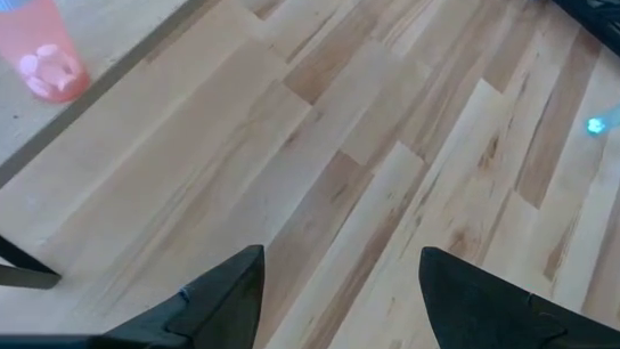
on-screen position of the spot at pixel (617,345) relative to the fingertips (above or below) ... below
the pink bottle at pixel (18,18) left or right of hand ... left
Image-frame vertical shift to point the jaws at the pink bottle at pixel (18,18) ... up
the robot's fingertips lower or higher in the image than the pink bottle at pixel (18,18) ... lower
